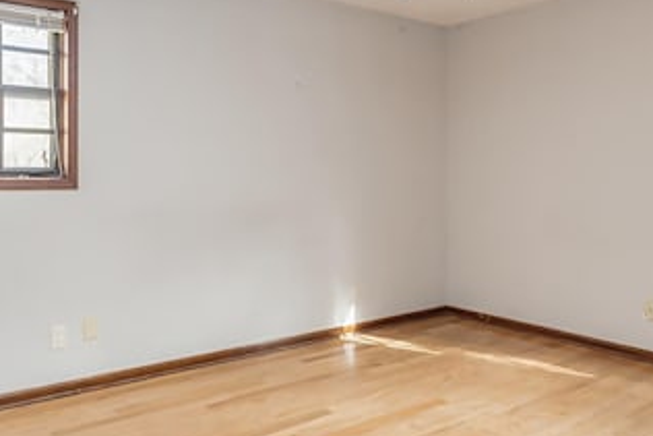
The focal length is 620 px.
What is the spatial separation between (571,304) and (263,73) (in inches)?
108

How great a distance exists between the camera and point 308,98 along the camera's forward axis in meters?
4.40

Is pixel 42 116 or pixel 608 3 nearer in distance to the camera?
pixel 42 116

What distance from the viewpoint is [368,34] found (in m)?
4.74

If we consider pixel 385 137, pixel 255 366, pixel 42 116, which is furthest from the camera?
pixel 385 137

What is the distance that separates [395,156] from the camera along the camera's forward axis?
198 inches

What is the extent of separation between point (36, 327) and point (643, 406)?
3.21 metres

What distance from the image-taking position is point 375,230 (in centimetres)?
492

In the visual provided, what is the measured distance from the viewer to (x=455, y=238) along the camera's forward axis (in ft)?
17.8

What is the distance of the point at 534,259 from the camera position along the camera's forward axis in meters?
4.92

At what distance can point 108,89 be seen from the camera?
338 cm

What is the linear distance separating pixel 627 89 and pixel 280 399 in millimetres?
3020

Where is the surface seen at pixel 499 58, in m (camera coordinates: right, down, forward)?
(1.35, -1.28, 5.00)

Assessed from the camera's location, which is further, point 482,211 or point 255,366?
point 482,211

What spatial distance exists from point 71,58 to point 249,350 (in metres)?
2.17

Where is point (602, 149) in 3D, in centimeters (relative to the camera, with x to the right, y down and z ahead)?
(187, -49, 446)

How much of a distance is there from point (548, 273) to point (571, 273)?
0.57 feet

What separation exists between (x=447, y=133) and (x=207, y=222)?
2.45 metres

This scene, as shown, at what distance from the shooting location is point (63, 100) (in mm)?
3241

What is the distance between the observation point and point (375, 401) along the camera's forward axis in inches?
136

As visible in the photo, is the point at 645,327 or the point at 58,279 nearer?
the point at 58,279

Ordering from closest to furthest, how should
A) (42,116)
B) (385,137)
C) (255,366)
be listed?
(42,116) < (255,366) < (385,137)

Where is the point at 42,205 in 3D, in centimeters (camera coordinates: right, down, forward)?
(-152, -7, 318)
